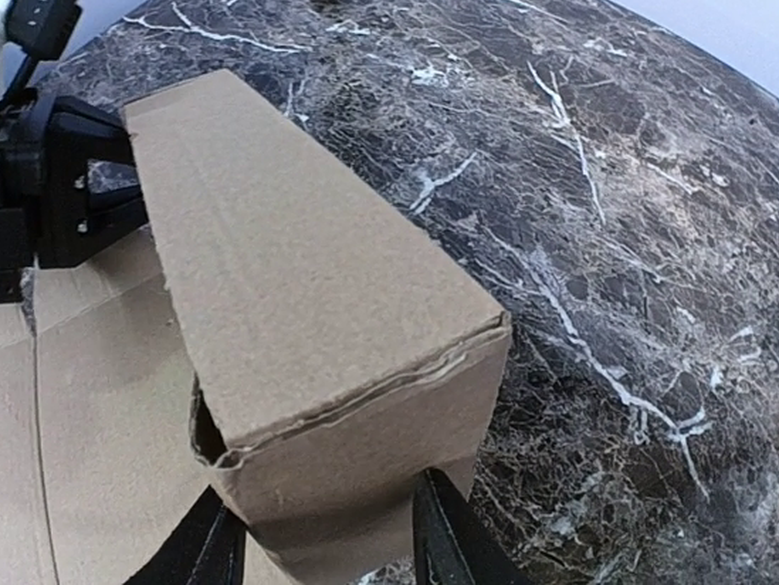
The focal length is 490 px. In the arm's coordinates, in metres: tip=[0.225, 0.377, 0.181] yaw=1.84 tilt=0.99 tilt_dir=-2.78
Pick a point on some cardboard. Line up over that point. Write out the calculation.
Cardboard: at (348, 351)
Where the gripper would land: (331, 492)
Error right in the picture: about 0.008 m
Error up in the picture: about 0.021 m
Picture right, in the arm's axes = (cos(yaw), sin(yaw)) = (cos(1.84), sin(1.84)) = (-0.266, 0.964)
Picture up, in the arm's axes = (-sin(yaw), cos(yaw)) = (-0.964, -0.266)
Move = error right * picture right + error up * picture up = 0.008 * (-0.266, 0.964) + 0.021 * (-0.964, -0.266) = (-0.022, 0.002) m
New position = tip + move = (0.225, 0.377) + (-0.022, 0.002) = (0.203, 0.379) m
Distance to move = sqrt((-0.022)^2 + 0.002^2) = 0.022 m
Lined up to begin with (within 0.02 m)? 0.022 >= 0.02, so no
